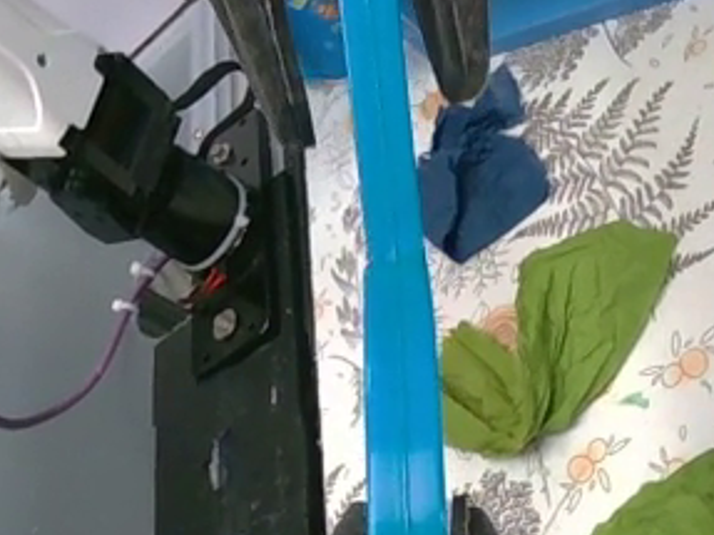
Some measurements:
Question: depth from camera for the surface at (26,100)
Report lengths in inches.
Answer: The camera is 20 inches from the surface at (26,100).

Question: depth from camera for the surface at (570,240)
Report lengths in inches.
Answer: The camera is 16 inches from the surface at (570,240).

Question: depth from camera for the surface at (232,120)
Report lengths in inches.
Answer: The camera is 28 inches from the surface at (232,120).

